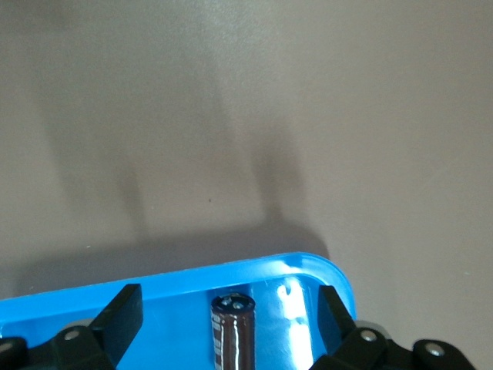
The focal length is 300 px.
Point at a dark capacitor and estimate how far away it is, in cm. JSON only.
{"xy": [233, 331], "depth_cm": 18.5}
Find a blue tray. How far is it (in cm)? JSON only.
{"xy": [154, 282], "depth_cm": 17.7}
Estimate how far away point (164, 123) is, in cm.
19.9
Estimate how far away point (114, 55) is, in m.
0.19
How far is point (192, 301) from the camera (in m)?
0.21
